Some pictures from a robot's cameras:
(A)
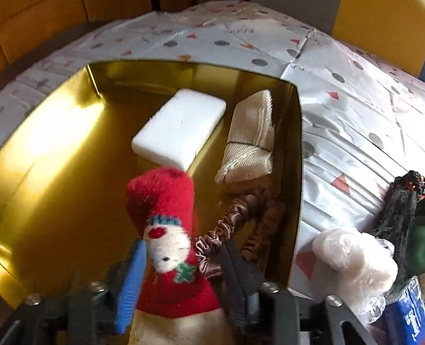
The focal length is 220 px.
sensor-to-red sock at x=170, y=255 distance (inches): 4.4
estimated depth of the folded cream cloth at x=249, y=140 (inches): 7.5
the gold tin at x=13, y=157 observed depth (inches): 6.7
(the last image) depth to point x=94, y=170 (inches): 7.8
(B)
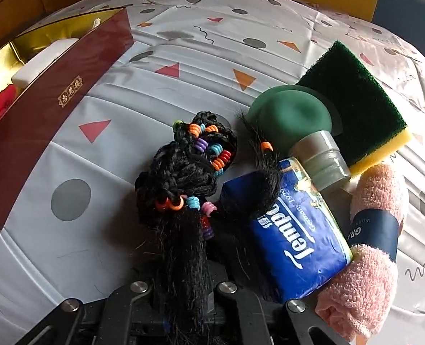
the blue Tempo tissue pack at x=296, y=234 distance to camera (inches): 3.9
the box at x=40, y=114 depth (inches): 4.9
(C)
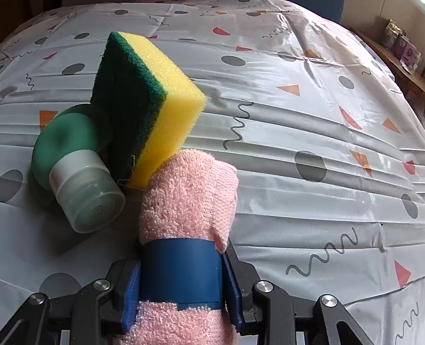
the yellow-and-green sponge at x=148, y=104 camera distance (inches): 3.6
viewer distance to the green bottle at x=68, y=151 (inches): 4.0
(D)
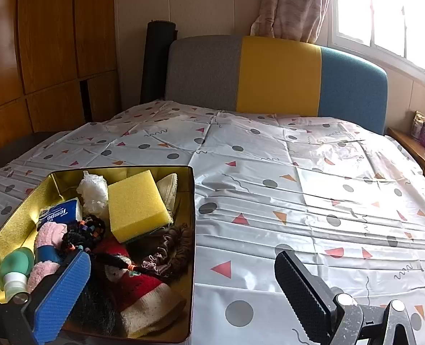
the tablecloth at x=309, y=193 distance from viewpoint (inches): 16.1
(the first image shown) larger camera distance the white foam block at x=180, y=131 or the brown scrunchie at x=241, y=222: white foam block
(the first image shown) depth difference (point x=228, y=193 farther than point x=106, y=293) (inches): 4.6
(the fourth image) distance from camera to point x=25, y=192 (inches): 13.8
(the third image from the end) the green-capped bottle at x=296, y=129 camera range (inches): 5.3
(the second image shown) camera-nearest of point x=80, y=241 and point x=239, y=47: point x=80, y=241
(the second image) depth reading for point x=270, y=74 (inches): 8.4
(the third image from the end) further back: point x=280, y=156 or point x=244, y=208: point x=280, y=156
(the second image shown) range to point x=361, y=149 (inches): 5.0
